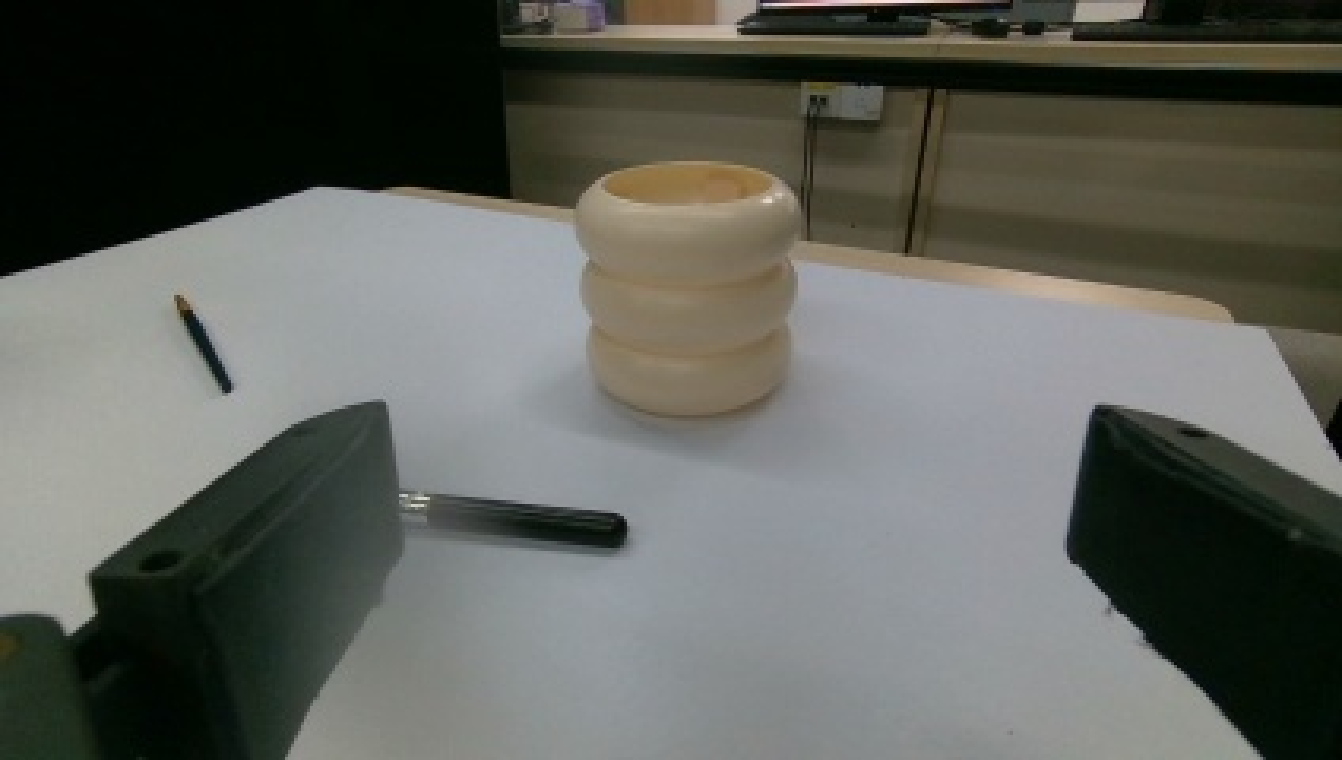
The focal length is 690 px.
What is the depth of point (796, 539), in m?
0.250
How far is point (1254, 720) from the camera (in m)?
0.065
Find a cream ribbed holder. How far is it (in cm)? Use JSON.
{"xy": [688, 226], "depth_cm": 27.4}
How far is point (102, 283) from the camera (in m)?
0.483
